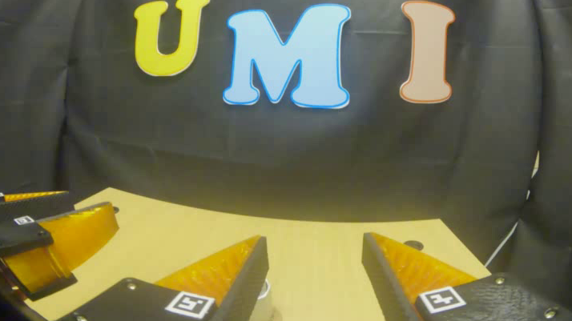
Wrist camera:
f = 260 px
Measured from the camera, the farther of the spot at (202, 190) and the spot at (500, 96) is the spot at (202, 190).
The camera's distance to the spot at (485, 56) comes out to 478 mm.
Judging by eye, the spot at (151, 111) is 741 mm from the camera.
